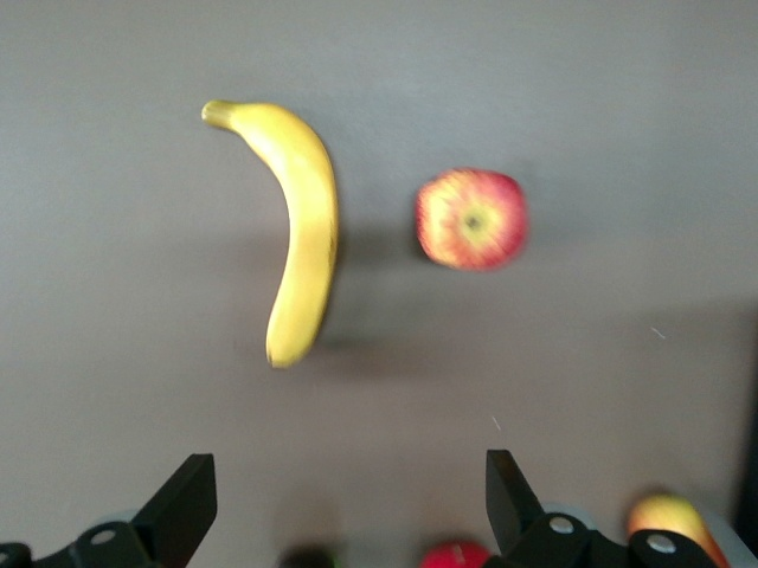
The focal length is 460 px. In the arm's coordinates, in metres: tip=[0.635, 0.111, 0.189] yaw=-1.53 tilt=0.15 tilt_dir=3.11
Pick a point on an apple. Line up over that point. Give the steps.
Apple: pixel (471, 221)
Spot straight below the gripper: (371, 309)
Offset right in the image ≈ 0.064 m
Offset up in the image ≈ 0.071 m
Image right, in the arm's axes = (cos(yaw), sin(yaw)) = (cos(-1.53), sin(-1.53)) = (0.041, -0.999)
Image up, in the arm's axes = (-sin(yaw), cos(yaw)) = (0.999, 0.041)
Move = offset right × image right + offset up × image up = 0.064 × (0.041, -0.999) + 0.071 × (0.999, 0.041) = (0.074, -0.061) m
Goal = tip + move = (0.635, 0.111) + (0.074, -0.061) = (0.709, 0.050) m
Distance to move = √(0.074² + (-0.061)²) = 0.096 m
Lined up before moving (within 0.02 m)? 0.096 ≥ 0.02, so no
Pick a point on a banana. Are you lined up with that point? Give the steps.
Banana: pixel (277, 135)
Spot straight below the gripper: (371, 309)
Offset right in the image ≈ -0.059 m
Offset up in the image ≈ 0.128 m
Image right, in the arm's axes = (cos(yaw), sin(yaw)) = (cos(-1.53), sin(-1.53)) = (0.041, -0.999)
Image up, in the arm's axes = (-sin(yaw), cos(yaw)) = (0.999, 0.041)
Move = offset right × image right + offset up × image up = -0.059 × (0.041, -0.999) + 0.128 × (0.999, 0.041) = (0.125, 0.064) m
Goal = tip + move = (0.635, 0.111) + (0.125, 0.064) = (0.760, 0.175) m
Distance to move = √(0.125² + 0.064²) = 0.140 m
Lined up (within 0.02 m)? 0.140 ≥ 0.02, so no
